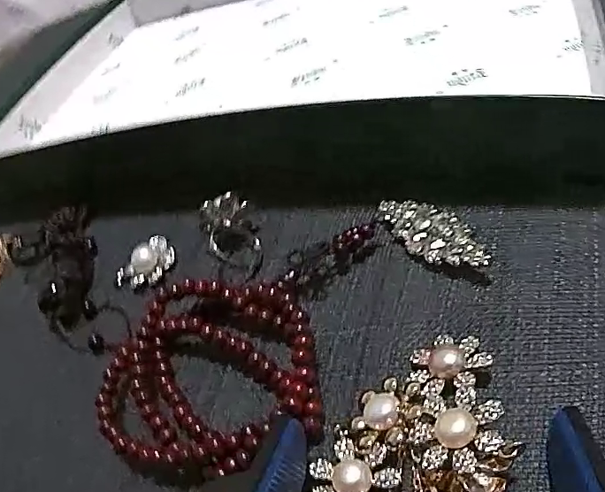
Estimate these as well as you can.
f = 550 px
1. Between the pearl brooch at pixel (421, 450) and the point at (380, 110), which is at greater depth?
the point at (380, 110)
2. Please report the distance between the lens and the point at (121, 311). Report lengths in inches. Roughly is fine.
7 inches
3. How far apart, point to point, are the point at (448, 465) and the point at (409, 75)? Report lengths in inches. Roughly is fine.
7 inches
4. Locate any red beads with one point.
(209, 380)
